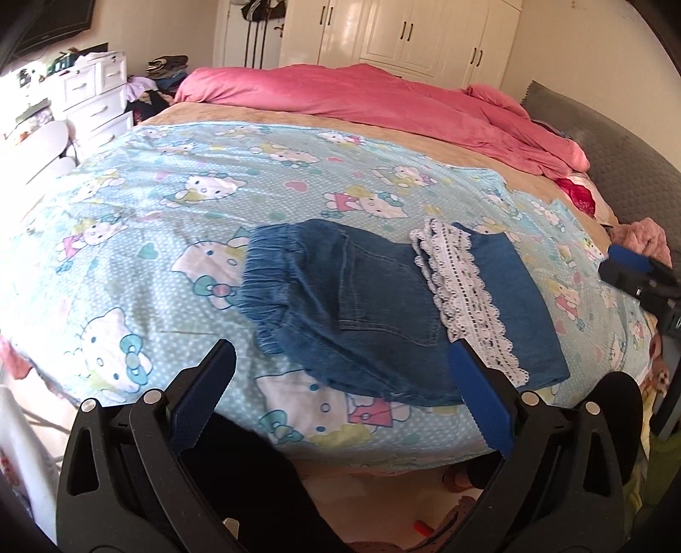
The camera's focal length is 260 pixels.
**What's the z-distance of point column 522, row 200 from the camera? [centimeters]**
Approximately 53.9 cm.

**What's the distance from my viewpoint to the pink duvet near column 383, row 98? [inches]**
Approximately 27.6 in.

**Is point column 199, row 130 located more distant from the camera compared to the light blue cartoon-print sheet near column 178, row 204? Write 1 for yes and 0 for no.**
1

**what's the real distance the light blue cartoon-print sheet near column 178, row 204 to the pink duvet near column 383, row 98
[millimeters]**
Approximately 709 mm.

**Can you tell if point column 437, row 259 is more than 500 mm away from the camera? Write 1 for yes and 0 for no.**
0

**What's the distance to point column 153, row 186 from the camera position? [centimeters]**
Approximately 31.7 cm.

